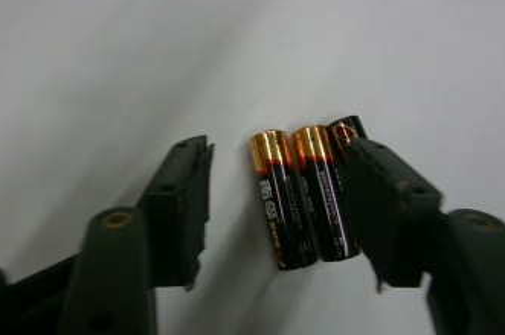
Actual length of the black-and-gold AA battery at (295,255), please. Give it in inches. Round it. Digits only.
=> 2
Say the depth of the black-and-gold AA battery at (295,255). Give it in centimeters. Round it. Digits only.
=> 11
